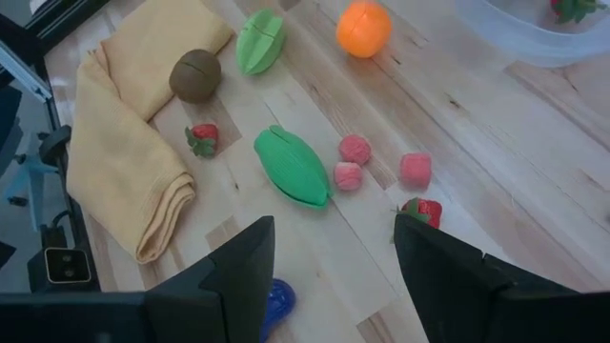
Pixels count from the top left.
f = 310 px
Q: Which way should the camera pan to bring the red strawberry at (429, 212) to the centre of the view, left or right?
A: Right
Q: Suppose I mirror this picture across its vertical axis. Would the red strawberry at (429, 212) then appear on the right or left?
A: Left
